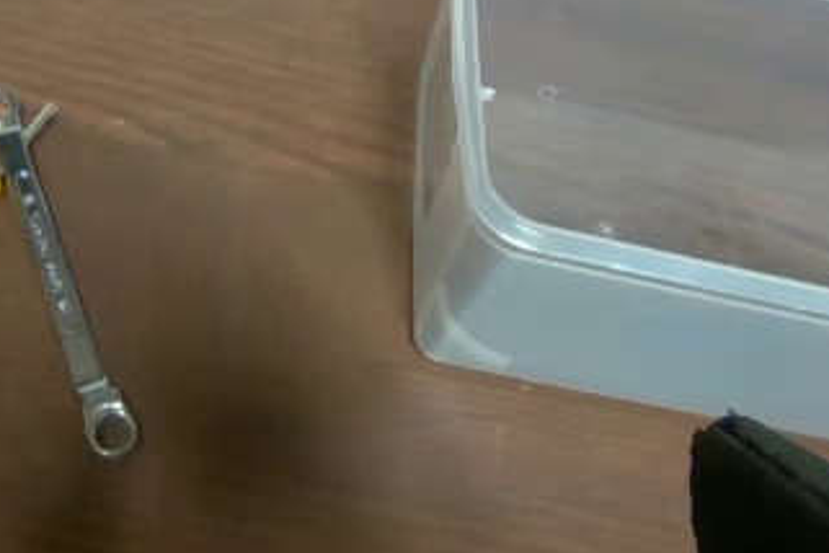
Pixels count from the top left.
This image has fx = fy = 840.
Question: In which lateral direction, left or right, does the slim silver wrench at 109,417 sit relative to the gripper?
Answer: left

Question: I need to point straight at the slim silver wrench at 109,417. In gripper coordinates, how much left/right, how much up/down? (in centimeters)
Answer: 6.1 cm to the left; 12.5 cm down

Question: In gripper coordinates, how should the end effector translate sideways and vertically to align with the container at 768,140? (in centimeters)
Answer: 23.7 cm to the right; 10.4 cm down

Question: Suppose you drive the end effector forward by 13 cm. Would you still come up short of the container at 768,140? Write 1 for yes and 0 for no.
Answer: 1

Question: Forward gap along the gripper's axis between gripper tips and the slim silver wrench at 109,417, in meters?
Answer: 0.138 m

